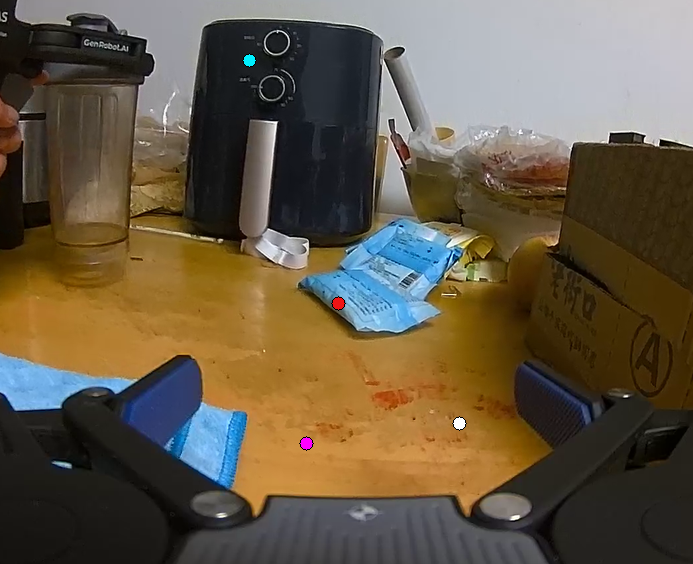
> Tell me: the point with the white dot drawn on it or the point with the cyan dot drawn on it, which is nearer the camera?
The point with the white dot drawn on it.
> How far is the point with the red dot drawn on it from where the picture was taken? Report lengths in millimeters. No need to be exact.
Around 412 millimeters.
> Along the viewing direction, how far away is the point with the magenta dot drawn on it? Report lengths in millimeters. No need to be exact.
Around 248 millimeters.
